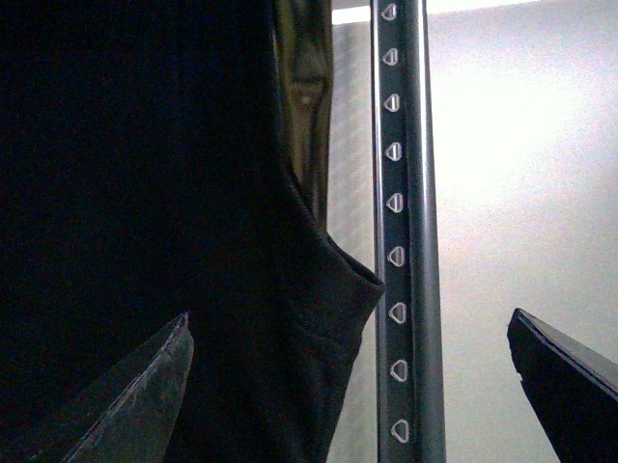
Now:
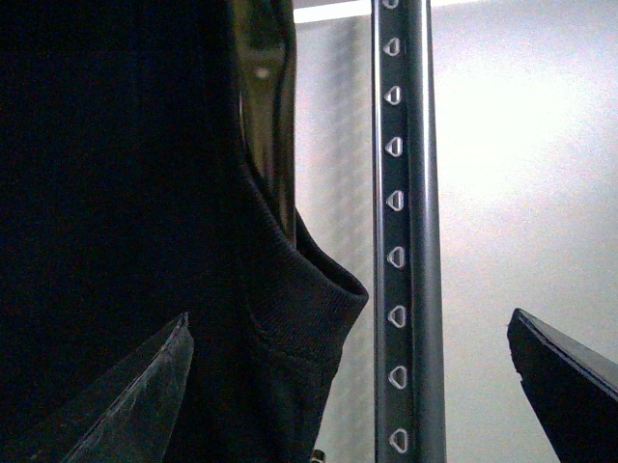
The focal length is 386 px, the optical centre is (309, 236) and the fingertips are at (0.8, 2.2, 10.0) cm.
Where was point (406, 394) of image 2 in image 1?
[406, 386]
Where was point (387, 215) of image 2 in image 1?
[387, 216]
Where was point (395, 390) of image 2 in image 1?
[396, 382]
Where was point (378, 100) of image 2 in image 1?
[377, 108]
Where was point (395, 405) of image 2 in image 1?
[396, 397]
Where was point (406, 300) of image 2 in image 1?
[406, 297]
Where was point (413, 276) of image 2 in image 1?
[413, 274]
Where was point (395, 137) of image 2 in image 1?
[394, 143]
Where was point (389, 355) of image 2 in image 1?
[390, 350]
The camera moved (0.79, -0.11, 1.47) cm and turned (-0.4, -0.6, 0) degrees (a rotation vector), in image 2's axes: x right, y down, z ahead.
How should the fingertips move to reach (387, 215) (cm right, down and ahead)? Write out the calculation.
Same point in image 1: (387, 216)
Lens distortion: small
Without the rotation = (387, 216) rotated by (0.4, 0.6, 0) degrees = (391, 213)
Shift in x = 391 - 387 = 4 px, too small to triangulate
Estimated depth ~ 27.9 cm
Right of the camera = (x - centre x) * depth / focal length = (387 - 309) * 27.9 / 386 = 5.6 cm
Down from the camera = (y - centre y) * depth / focal length = (215 - 236) * 27.9 / 386 = -1.5 cm
From the fingertips = (right, down, depth) - fingertips = (5.6, -1.5, 27.9) - (0.8, 2.2, 10.0) = (4.8, -3.7, 17.9) cm
Would closing now pinch that exact spot? no
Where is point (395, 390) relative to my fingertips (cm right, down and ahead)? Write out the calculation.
Same point in image 1: (396, 382)
Lens distortion: small
Without the rotation = (396, 382) rotated by (0.4, 0.6, 0) degrees = (400, 379)
Shift in y = 379 - 390 = -11 px
Pixels from centre = 379 - 236 = 143 px
Depth = (focal length * move down - pixels from centre * move ahead) / shift = (386 * (-0.11) - 143 * 1.47) / (-11) = (-42.46 - 210.21) / (-11) = -252.67 / (-11) = 23.0 cm
Right of the camera = (x - centre x) * depth / focal length = (395 - 309) * 23.0 / 386 = 5.1 cm
Down from the camera = (y - centre y) * depth / focal length = (390 - 236) * 23.0 / 386 = 9.2 cm
From the fingertips = (right, down, depth) - fingertips = (5.1, 9.2, 23.0) - (0.8, 2.2, 10.0) = (4.3, 7.0, 13.0) cm
Would closing now pinch that exact spot? no
